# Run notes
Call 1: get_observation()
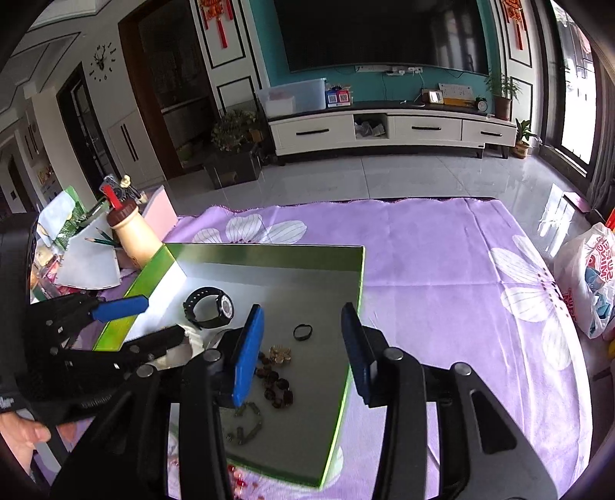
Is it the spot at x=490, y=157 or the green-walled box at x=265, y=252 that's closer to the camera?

the green-walled box at x=265, y=252

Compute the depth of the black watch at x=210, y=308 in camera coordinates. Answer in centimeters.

29.2 cm

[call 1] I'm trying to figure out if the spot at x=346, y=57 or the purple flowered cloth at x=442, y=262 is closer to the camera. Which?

the purple flowered cloth at x=442, y=262

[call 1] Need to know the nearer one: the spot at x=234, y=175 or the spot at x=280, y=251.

the spot at x=280, y=251

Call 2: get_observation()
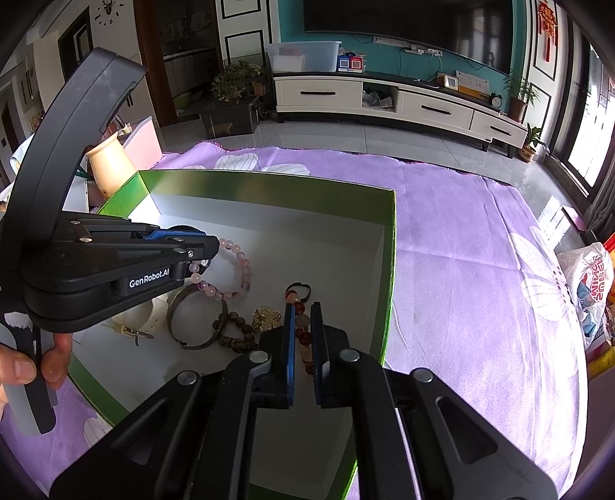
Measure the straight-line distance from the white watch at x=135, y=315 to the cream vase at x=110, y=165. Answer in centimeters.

21.5 cm

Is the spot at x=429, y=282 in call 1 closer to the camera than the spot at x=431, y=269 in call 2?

no

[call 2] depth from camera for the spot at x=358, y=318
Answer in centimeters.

17.6 cm

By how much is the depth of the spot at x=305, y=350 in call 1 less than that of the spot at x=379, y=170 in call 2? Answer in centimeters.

8.8 cm

